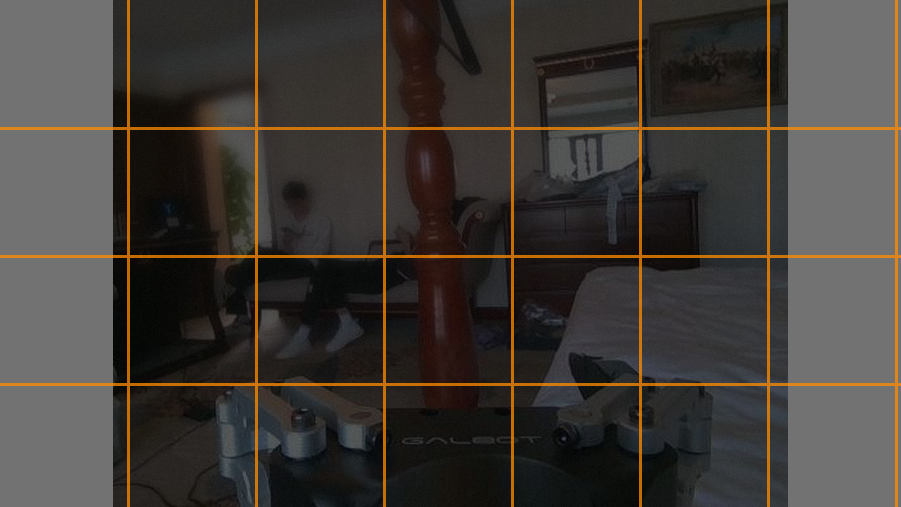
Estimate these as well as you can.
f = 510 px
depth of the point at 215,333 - 3.29 m.
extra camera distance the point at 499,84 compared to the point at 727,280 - 2.20 m.
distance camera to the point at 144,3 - 3.48 m.
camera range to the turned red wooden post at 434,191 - 0.78 m.
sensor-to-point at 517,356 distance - 2.93 m.
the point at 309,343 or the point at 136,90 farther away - The point at 136,90.
